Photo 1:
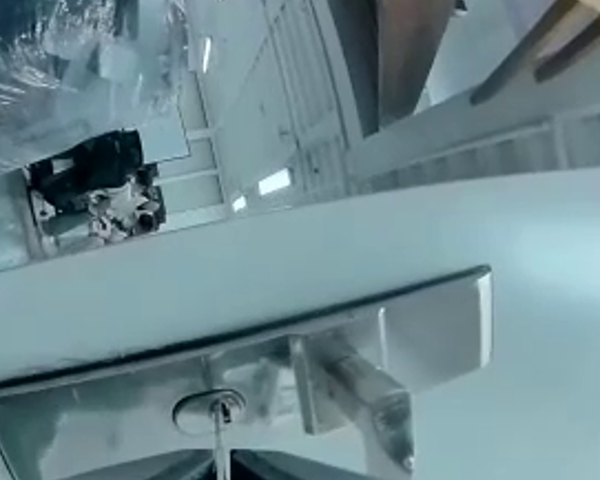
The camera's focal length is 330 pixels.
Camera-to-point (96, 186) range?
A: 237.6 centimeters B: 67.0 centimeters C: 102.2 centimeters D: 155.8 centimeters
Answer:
A
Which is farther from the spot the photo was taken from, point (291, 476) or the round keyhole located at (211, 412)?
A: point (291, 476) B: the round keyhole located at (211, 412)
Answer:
B
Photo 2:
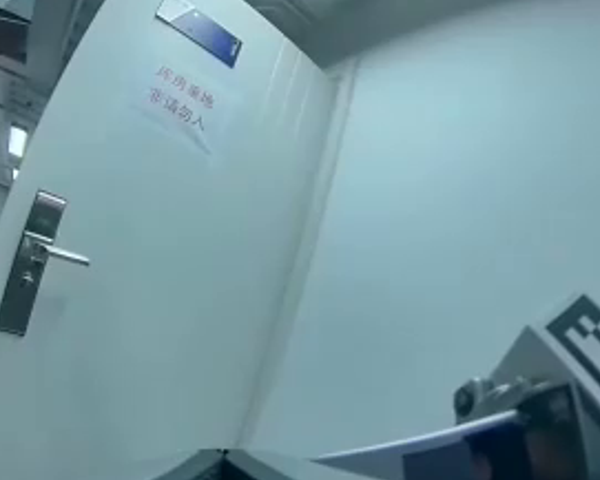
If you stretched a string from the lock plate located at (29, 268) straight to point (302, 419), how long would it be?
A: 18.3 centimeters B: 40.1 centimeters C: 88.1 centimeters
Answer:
C
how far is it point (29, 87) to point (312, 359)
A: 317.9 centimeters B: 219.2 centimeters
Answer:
A
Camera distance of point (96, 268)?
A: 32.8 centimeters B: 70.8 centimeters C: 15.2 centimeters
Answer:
B
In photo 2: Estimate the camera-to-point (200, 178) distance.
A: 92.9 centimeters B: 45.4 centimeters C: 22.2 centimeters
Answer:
A
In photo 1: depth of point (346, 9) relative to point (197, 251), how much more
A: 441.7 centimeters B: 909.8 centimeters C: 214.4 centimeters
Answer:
C
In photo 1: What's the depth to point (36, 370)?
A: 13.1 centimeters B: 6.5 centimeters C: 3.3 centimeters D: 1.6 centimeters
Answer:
A
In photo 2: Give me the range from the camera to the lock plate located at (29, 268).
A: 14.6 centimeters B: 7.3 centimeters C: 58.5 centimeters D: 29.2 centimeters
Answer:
C
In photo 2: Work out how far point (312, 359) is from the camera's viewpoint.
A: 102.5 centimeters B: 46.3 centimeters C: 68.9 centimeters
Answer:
A
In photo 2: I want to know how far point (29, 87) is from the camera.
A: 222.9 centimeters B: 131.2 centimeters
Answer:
A
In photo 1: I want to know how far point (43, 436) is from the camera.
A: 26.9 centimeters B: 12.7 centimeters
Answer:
B
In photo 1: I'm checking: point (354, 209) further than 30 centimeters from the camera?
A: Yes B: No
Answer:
B
